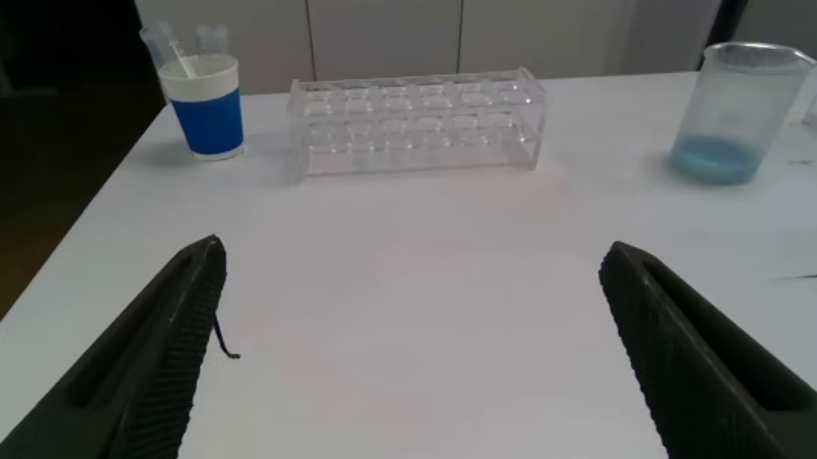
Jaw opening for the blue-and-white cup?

I'd put it at 6.3 centimeters.

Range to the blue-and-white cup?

Close to 47.7 centimeters.

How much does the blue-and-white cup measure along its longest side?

Best guess, 10.5 centimeters.

